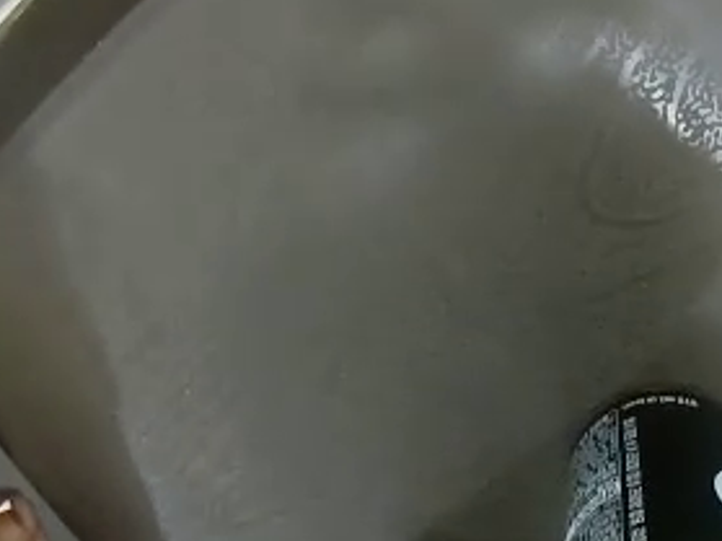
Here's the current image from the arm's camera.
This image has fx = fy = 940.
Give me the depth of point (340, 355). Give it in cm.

27.6 cm

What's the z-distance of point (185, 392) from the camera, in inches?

11.5 in

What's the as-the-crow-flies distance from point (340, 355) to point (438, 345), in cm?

3.0 cm

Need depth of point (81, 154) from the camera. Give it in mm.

279 mm

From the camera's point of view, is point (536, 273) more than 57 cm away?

no

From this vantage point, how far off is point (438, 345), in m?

0.269 m

